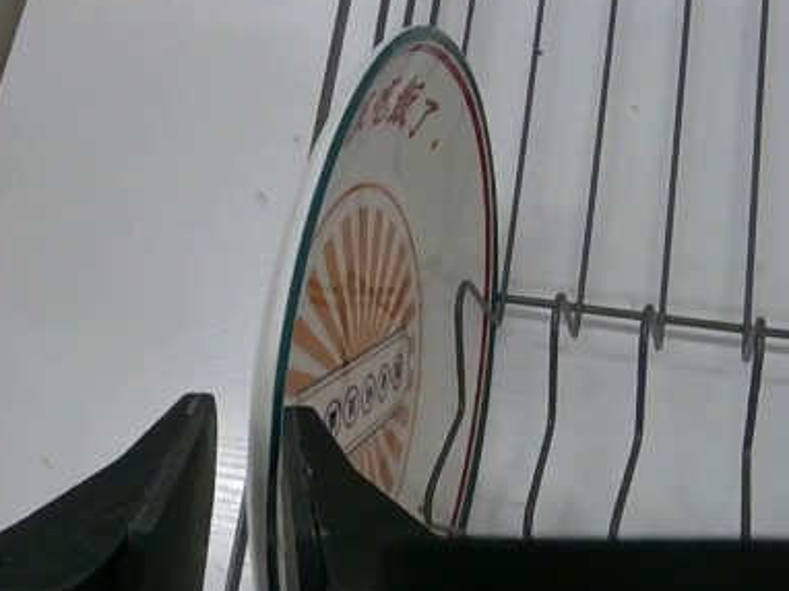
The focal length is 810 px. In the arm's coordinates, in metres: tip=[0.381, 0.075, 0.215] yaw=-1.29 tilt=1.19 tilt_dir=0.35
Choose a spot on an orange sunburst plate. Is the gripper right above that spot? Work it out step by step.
Orange sunburst plate: pixel (391, 290)
Going straight down, the gripper lands at: (347, 507)
Gap right in the image ≈ 0.025 m
Gap up in the image ≈ 0.052 m
Image right, in the arm's axes = (cos(yaw), sin(yaw)) = (cos(-1.29), sin(-1.29)) = (0.277, -0.961)
Image up, in the arm's axes = (-sin(yaw), cos(yaw)) = (0.961, 0.277)
Move = gap right · image right + gap up · image up = 0.025 · (0.277, -0.961) + 0.052 · (0.961, 0.277) = (0.057, -0.010) m
New position = tip + move = (0.381, 0.075) + (0.057, -0.010) = (0.438, 0.065) m
Length of the move = √(0.057² + (-0.010)²) = 0.058 m
Lined up (within 0.02 m)? 0.058 ≥ 0.02, so no
